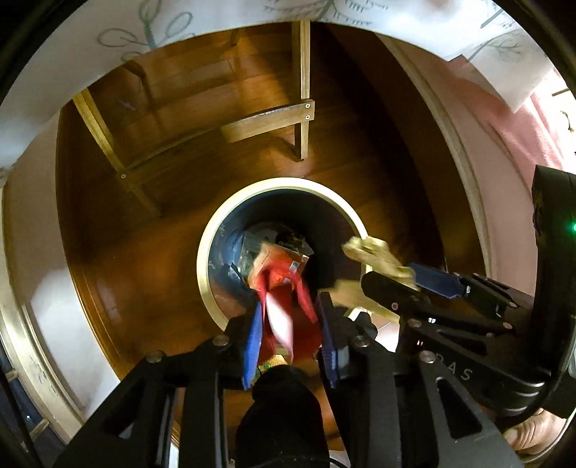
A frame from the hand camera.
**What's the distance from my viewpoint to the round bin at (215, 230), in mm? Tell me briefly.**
Its depth is about 269 millimetres.

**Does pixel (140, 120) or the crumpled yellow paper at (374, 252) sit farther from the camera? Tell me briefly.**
Pixel (140, 120), by depth.

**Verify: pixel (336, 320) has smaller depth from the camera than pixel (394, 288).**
Yes.

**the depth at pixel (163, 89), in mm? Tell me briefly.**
471 millimetres or so.

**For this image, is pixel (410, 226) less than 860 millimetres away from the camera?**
Yes.

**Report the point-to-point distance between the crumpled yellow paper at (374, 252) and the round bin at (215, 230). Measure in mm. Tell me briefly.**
About 192 millimetres.

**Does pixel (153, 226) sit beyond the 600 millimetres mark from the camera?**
No.

